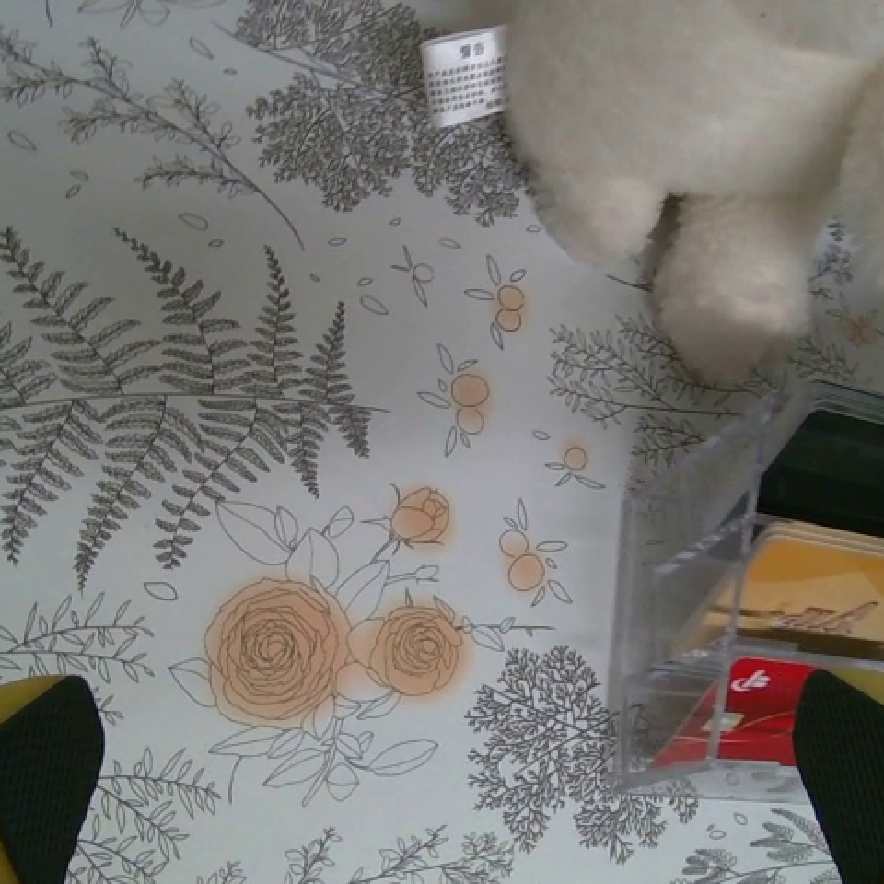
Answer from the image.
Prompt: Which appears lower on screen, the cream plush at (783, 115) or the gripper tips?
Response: The gripper tips

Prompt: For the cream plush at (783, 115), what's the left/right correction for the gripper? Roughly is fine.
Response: Right by 9 centimeters

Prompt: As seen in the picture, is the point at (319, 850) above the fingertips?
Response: No

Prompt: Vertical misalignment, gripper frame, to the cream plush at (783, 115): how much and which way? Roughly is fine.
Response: Up by 7 centimeters

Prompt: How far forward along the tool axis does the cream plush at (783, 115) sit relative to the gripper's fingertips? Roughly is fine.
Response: 13 centimeters

